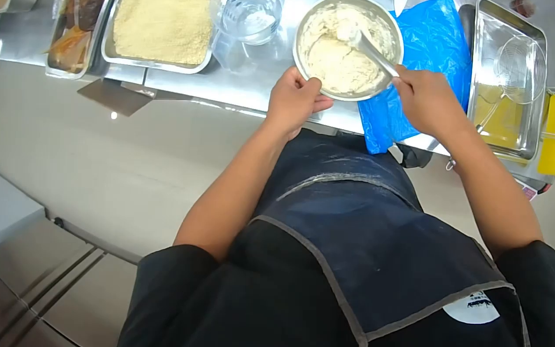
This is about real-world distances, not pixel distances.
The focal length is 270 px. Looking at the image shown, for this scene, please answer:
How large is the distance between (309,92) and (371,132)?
0.621 feet

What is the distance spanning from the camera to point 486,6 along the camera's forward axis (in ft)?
1.442

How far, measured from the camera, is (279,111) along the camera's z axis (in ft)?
1.276

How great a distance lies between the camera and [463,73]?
465 millimetres

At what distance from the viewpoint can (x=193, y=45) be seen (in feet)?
1.529

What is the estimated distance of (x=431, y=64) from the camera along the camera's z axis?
459 mm

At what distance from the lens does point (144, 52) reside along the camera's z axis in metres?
0.469

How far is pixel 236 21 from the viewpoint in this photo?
46.3cm

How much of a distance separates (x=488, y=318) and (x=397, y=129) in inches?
16.48

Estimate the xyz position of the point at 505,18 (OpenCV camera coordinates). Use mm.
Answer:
(591, -406, 425)

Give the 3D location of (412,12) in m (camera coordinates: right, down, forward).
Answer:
(0.275, -0.338, 0.438)

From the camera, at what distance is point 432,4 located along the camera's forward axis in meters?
0.420

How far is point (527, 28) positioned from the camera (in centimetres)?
39.9

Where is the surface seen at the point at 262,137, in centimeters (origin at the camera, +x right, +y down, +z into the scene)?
(-2.1, -5.1, 38.0)

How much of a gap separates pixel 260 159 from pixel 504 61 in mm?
629
